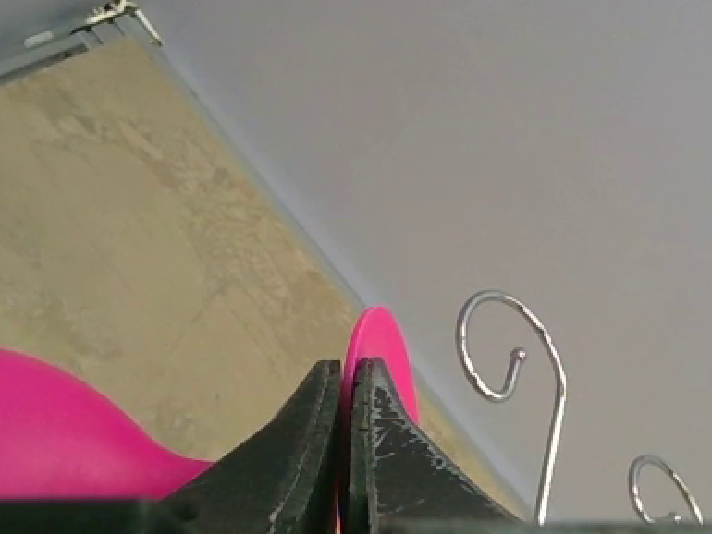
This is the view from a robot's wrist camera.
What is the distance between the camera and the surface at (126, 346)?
52 centimeters

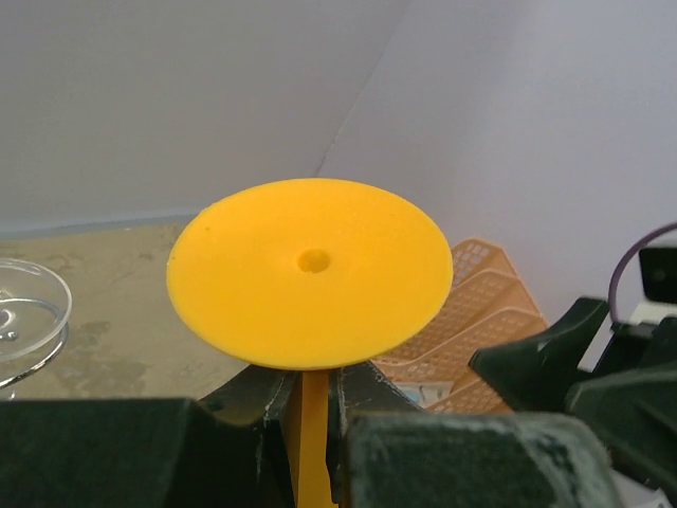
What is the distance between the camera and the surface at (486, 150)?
75 centimeters

